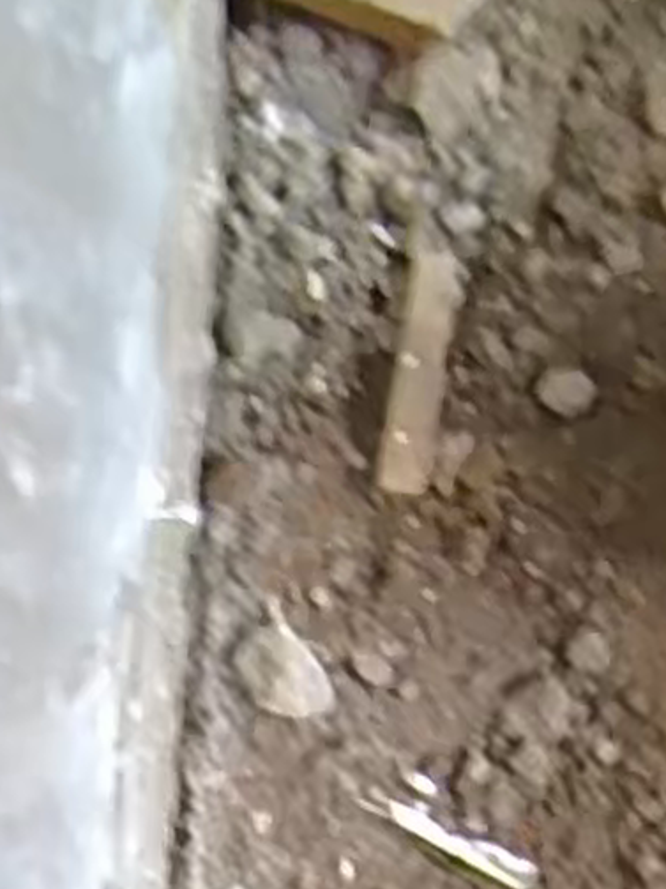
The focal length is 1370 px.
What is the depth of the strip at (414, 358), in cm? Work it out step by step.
Endpoints: (439, 252), (398, 494)
True size ≈ 11.1 cm
Apparent size = √((439 - 398)² + (494 - 252)²) = 245 px
Depth = focal length × true size / apparent size = 1370 × 11.1 / 245 = 62.1 cm
